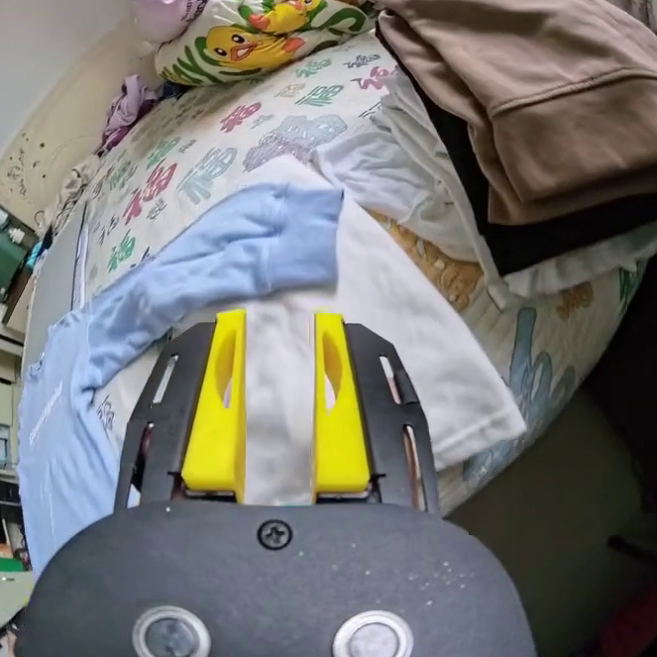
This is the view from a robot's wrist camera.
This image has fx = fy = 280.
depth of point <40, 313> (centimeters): 67.1
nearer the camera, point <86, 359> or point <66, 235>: point <86, 359>
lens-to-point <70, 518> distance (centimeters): 26.8
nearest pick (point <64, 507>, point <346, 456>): point <346, 456>
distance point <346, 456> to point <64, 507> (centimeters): 57.7
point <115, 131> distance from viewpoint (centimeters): 111.9
